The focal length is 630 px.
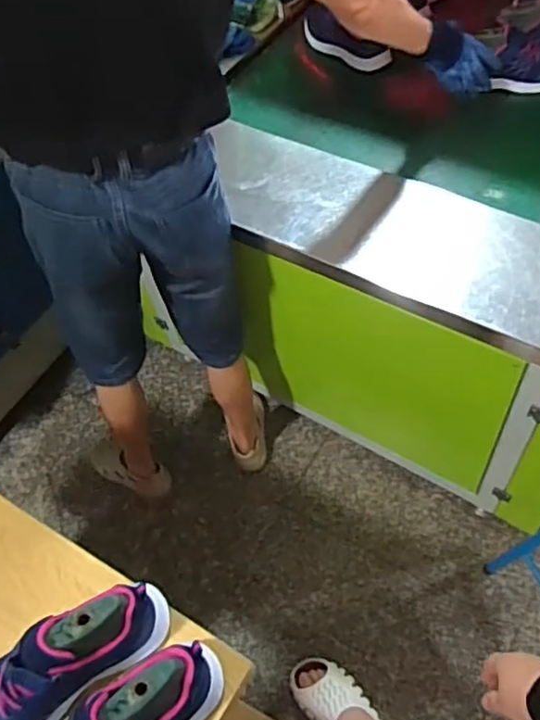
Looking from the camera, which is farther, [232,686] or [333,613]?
[333,613]

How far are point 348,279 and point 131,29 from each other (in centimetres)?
48.4

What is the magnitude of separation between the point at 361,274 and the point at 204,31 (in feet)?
1.411

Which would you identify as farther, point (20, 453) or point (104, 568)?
point (20, 453)

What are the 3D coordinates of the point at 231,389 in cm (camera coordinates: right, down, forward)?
(-8.4, 6.8, 140.8)

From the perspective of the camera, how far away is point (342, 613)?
1.400 meters

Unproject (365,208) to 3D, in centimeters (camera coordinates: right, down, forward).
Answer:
(17.2, -26.7, 112.0)

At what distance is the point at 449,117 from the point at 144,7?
0.748 metres

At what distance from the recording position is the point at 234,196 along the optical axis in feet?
3.799

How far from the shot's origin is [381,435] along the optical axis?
1610 millimetres

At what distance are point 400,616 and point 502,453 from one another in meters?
0.445

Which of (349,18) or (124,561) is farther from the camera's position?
(124,561)

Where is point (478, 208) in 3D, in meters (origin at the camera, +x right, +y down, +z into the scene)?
(0.372, -0.269, 1.105)

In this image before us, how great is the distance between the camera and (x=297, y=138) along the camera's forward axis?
1252 millimetres

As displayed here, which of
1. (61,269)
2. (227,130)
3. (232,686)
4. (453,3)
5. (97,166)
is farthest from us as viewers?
(453,3)

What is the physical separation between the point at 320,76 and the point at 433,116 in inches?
14.17

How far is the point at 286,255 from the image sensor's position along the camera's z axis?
1.105 meters

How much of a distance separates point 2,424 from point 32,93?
1.143 meters

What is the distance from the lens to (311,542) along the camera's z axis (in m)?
1.546

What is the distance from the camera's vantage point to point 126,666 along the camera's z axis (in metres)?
0.655

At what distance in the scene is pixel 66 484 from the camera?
5.544ft

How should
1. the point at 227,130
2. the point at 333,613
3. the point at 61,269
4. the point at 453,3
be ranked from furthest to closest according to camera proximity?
the point at 453,3 → the point at 333,613 → the point at 227,130 → the point at 61,269

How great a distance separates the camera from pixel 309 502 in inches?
61.59
